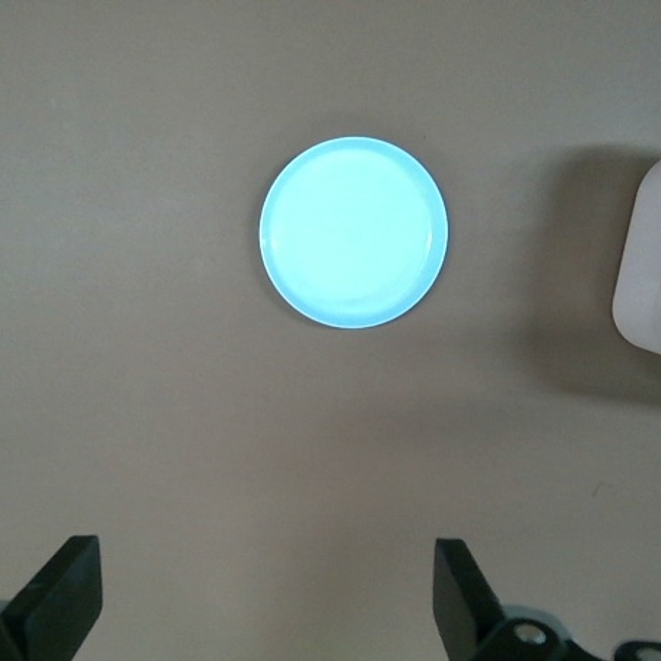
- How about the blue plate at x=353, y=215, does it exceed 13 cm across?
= Yes
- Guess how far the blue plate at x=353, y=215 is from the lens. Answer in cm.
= 56.8
